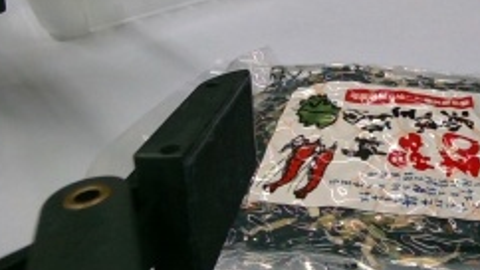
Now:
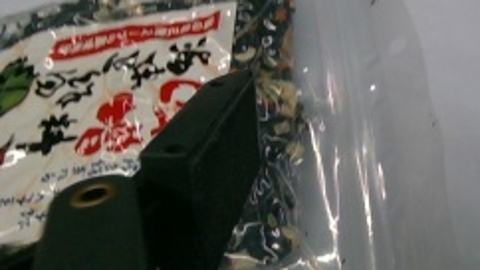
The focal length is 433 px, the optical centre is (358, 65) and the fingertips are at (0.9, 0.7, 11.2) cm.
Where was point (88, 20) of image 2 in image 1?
[366, 81]
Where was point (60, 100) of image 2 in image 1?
[365, 127]
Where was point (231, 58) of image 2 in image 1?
out of view
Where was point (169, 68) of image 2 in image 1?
[444, 125]
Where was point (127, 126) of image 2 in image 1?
[422, 155]
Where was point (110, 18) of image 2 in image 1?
[382, 83]
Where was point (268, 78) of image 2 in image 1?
out of view
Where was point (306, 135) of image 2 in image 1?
out of view
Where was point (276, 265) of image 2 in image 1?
out of view
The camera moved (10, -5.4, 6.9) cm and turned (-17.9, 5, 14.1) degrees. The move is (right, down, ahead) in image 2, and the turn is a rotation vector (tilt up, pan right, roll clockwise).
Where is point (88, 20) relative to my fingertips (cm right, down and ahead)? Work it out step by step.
Match in image 1: (366, 81)
Lens distortion: small
Corrected for the turn = (366, 81) rotated by (17.9, -5, -14.1) degrees = (314, -54)
Parallax in x = 314 − 88 = 226 px
Pixels from centre = 314 − 358 = -44 px
Depth = (focal length × move right − pixels from centre × move ahead) / parallax = (433 × 10 − (-44) × 6.9) / 226 = (4330 − (-303.6)) / 226 = 4633.6 / 226 = 20.5 cm
Right of the camera = (x − centre x) × depth / focal length = (88 − 358) × 20.5 / 433 = -12.8 cm
Down from the camera = (y − centre y) × depth / focal length = (20 − 65) × 20.5 / 433 = -2.1 cm
From the fingertips = (right, down, depth) − fingertips = (-12.8, -2.1, 20.5) − (0.9, 0.7, 11.2) = (-13.7, -2.8, 9.3) cm
Between the fingers? no
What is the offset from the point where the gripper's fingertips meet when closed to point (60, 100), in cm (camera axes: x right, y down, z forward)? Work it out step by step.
Match in image 1: (365, 127)
Lens distortion: small
Corrected for the turn = (365, 127) rotated by (17.9, -5, -14.1) degrees = (325, -7)
Parallax in x = 325 − 60 = 265 px
Pixels from centre = 325 − 358 = -33 px
Depth = (focal length × move right − pixels from centre × move ahead) / parallax = (433 × 10 − (-33) × 6.9) / 265 = (4330 − (-227.7)) / 265 = 4557.7 / 265 = 17.2 cm
Right of the camera ≈ -12.0 cm
Down from the camera ≈ 1.4 cm
From the fingertips = (right, down, depth) − fingertips = (-12.0, 1.4, 17.2) − (0.9, 0.7, 11.2) = (-12.9, 0.7, 6.0) cm
Between the fingers? no
